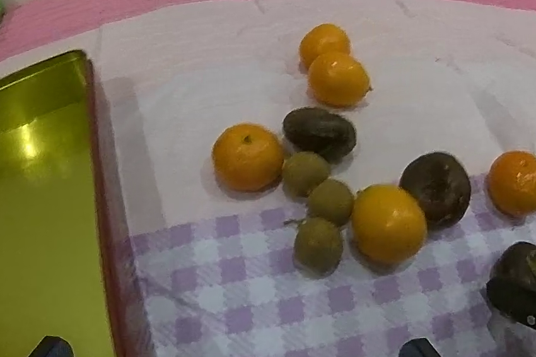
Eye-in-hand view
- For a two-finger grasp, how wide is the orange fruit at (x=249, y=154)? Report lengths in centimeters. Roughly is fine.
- About 4 centimeters across.
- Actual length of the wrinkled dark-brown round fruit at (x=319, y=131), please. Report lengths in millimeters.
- My estimate is 42 millimeters.
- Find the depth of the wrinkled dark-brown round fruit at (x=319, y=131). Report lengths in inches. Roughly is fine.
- 8 inches or so.
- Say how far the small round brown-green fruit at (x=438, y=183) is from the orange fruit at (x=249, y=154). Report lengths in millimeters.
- It's about 101 millimeters.
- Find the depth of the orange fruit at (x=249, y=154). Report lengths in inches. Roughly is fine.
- The depth is 8 inches.
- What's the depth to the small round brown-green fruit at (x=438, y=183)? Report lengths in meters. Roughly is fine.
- 0.18 meters.
